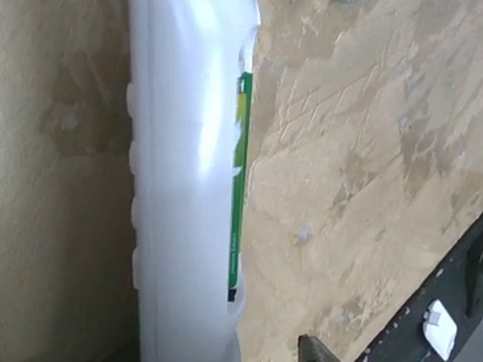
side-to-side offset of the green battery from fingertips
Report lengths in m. Right: 0.006 meters.
